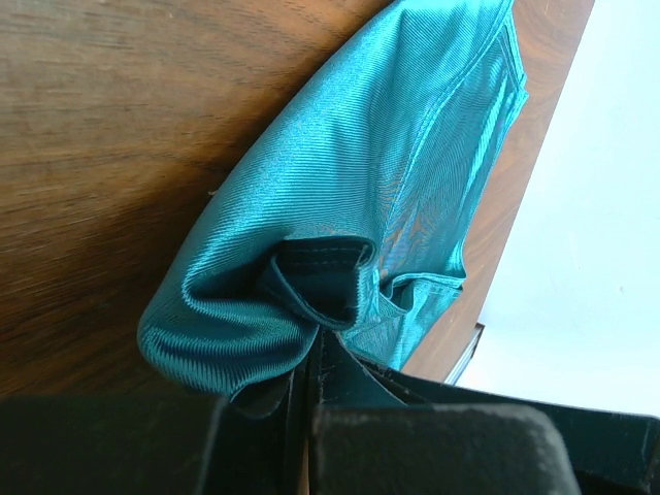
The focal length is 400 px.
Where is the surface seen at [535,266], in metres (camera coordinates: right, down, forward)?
(0.325, 0.026, 0.652)

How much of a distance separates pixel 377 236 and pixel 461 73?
0.289 feet

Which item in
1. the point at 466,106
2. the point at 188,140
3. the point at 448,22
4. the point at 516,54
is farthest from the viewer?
the point at 516,54

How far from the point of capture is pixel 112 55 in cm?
6.9

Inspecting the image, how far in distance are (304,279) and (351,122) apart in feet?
0.173

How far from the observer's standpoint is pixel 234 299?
0.101 meters

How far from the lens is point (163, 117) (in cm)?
8.1

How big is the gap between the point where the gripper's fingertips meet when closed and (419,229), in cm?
9.9

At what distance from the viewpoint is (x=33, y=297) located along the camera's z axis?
0.239 feet

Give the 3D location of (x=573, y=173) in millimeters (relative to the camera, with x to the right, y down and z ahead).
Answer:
(345, -112, 580)

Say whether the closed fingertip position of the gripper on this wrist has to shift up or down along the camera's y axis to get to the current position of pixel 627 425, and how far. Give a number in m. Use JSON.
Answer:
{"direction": "down", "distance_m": 0.023}

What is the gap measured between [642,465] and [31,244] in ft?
0.476

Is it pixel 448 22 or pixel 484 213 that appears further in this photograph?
pixel 484 213

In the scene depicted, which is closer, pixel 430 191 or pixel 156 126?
pixel 156 126

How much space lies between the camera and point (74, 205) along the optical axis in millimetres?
73

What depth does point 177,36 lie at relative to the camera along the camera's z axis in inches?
3.02

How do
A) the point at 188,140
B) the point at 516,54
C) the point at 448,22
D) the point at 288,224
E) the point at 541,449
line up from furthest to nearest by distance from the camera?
the point at 516,54, the point at 448,22, the point at 288,224, the point at 188,140, the point at 541,449

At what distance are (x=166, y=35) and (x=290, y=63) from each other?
36mm

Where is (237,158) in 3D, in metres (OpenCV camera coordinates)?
(-0.025, -0.023, 0.101)

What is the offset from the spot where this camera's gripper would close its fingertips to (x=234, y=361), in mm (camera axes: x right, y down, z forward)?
(-15, 1, -56)

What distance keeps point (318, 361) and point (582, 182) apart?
616mm

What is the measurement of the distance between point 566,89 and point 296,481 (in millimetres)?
642

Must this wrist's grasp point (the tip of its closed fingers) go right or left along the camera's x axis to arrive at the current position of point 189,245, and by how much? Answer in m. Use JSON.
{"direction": "left", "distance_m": 0.026}

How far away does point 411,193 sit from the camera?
0.640ft

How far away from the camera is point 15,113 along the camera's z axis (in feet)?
0.199

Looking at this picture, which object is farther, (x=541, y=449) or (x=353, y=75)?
(x=353, y=75)

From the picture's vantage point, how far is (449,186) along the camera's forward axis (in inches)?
9.32
